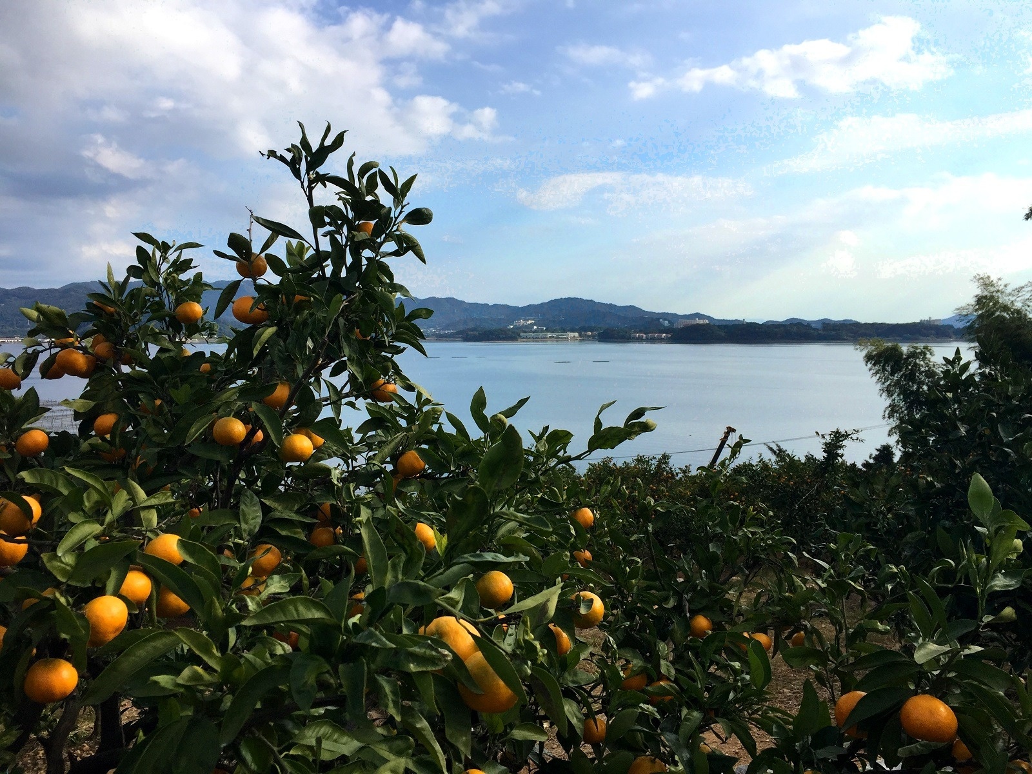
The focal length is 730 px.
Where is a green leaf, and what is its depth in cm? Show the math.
Pixel: (129, 665)
Endpoints: (82, 701), (173, 632)
Span in pixels = sqrt((173 - 82)^2 + (701 - 632)^2) = 114 px
Actual span ≈ 11.0 cm
Depth = focal length * actual span / span in pixels = 730 * 11.0 / 114 = 70.4 cm
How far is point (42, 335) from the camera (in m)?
0.928
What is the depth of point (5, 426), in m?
0.895
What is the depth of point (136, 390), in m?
0.897
